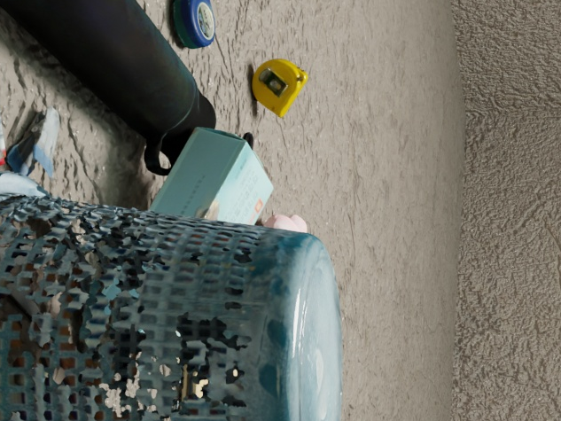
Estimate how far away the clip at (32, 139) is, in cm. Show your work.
Opposite edges: (49, 107), (49, 176)
Actual size ≈ 4.5 cm
Size in the image = 176 - 107 = 69 px
Focal length ≈ 810 px
Distance from the camera = focal length · actual size / size in the image = 810 · 4.5 / 69 = 52.8 cm
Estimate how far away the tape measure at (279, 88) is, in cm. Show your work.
Opposite edges: (289, 61), (260, 104)
Actual size ≈ 6.0 cm
Size in the image = √((289 - 260)² + (104 - 61)²) = 52 px
Distance from the camera = focal length · actual size / size in the image = 810 · 6.0 / 52 = 93.5 cm
